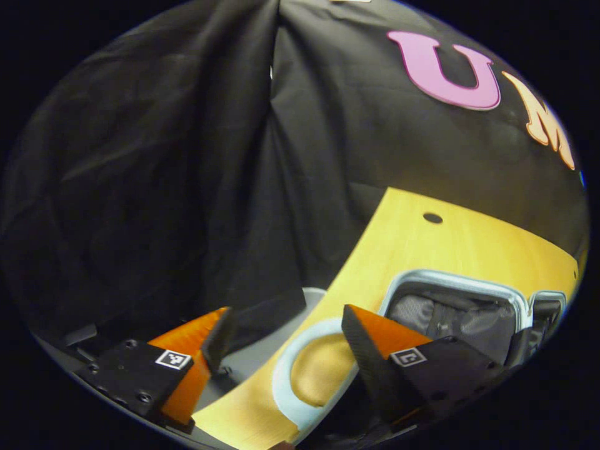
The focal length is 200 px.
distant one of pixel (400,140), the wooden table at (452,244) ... Pixel (400,140)
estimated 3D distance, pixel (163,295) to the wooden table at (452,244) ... 0.690 meters
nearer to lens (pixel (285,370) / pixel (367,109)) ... Pixel (285,370)
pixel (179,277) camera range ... 0.446 meters
